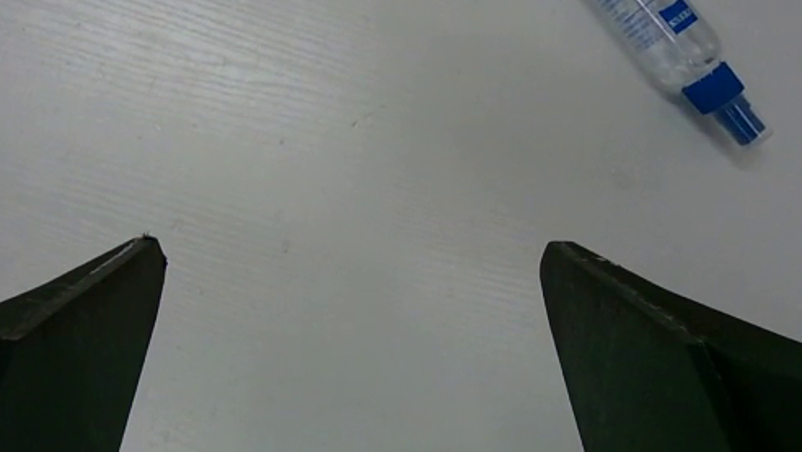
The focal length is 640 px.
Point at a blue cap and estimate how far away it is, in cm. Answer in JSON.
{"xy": [718, 93], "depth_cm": 29.3}
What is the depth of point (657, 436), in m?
0.09
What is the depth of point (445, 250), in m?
0.30
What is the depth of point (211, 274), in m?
0.30
